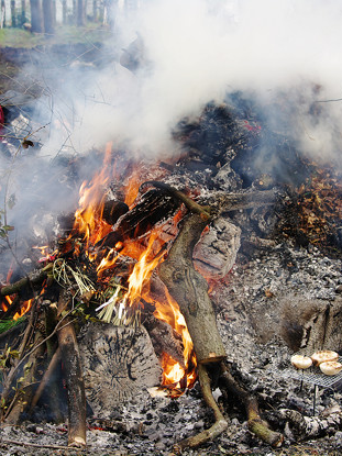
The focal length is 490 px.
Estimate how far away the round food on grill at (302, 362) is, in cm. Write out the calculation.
Edge pixels: (290, 360), (312, 364)
True span ≈ 15.8 cm
Span in pixels = sqrt((312 - 290)^2 + (364 - 360)^2) = 22 px
Depth = focal length * true span / span in pixels = 490 * 15.8 / 22 = 351.9 cm
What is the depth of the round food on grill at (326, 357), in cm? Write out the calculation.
Edge pixels: (311, 360), (337, 353)
True span ≈ 18.2 cm
Span in pixels = sqrt((337 - 311)^2 + (360 - 353)^2) = 27 px
Depth = focal length * true span / span in pixels = 490 * 18.2 / 27 = 330.3 cm
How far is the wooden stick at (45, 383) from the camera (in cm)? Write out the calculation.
Edge pixels: (59, 348), (30, 409)
True span ≈ 45.7 cm
Span in pixels = sqrt((59 - 30)^2 + (409 - 348)^2) = 68 px
Depth = focal length * true span / span in pixels = 490 * 45.7 / 68 = 329.3 cm
